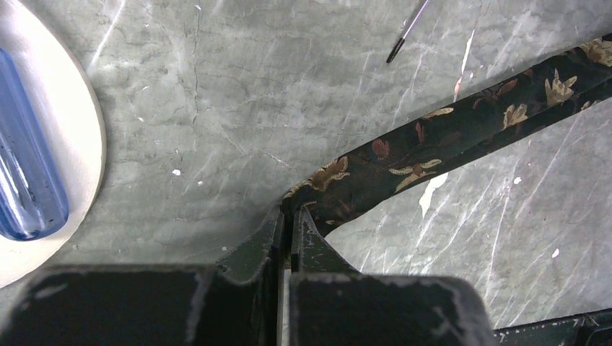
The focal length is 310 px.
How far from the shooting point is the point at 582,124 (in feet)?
0.800

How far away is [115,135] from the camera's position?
4.85 inches

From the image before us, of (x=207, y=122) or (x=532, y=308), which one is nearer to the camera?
(x=207, y=122)

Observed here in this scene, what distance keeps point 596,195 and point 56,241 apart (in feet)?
1.296

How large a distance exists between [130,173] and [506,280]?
0.288 m

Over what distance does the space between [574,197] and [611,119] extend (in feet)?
0.233

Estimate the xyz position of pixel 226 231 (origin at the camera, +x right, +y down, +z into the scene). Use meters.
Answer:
(-0.038, 0.027, 0.151)

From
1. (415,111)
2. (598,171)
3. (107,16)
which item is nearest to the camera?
(107,16)

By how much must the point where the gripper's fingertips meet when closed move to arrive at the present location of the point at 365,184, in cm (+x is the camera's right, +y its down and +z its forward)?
(3.8, -1.3, 1.5)

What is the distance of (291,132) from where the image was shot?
15.2cm

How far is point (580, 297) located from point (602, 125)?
0.185m

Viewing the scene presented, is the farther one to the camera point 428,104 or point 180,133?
point 428,104

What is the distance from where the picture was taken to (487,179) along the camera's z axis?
0.216m

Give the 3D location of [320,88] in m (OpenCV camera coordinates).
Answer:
(0.007, -0.042, 0.151)

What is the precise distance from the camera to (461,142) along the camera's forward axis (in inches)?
7.19

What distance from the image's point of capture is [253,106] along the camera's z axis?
141 mm

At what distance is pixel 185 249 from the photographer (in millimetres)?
146

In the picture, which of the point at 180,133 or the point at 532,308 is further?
the point at 532,308

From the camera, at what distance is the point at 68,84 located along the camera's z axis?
4.16 inches

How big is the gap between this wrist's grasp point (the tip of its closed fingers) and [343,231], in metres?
0.043

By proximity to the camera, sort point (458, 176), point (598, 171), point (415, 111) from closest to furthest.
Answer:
point (415, 111), point (458, 176), point (598, 171)

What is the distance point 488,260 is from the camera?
0.793 feet

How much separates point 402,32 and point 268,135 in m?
0.089

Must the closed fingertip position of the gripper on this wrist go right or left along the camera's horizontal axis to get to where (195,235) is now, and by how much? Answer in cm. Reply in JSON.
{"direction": "left", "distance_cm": 4.5}

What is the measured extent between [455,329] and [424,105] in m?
0.168

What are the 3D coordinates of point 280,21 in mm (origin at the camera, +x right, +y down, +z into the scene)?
(-11, -67, 136)

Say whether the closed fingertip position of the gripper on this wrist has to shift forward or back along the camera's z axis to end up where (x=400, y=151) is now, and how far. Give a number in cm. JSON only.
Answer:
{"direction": "forward", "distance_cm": 2.1}
